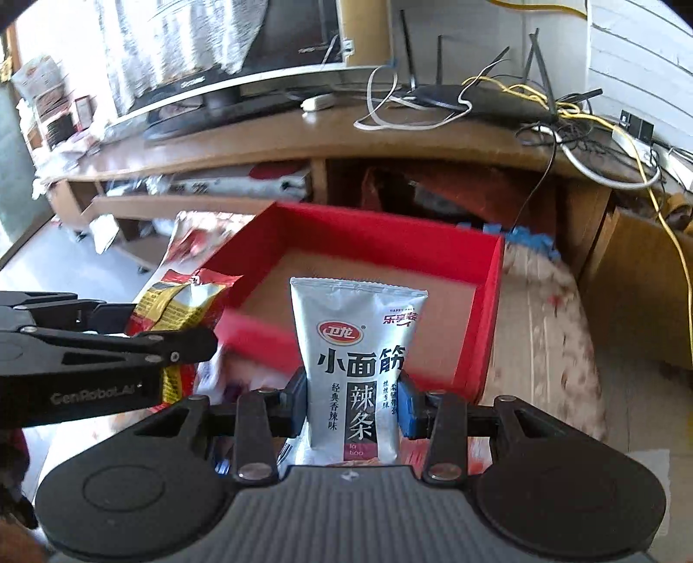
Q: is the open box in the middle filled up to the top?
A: no, the open box looks empty inside.
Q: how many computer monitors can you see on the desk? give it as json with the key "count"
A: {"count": 1}
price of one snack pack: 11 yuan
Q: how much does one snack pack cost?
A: one snack pack costs 11 yuan.
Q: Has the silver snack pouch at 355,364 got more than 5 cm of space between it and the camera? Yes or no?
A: yes
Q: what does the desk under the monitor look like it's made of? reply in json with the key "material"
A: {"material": "wood"}
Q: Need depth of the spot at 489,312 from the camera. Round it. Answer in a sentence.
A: It's about 24 cm away.
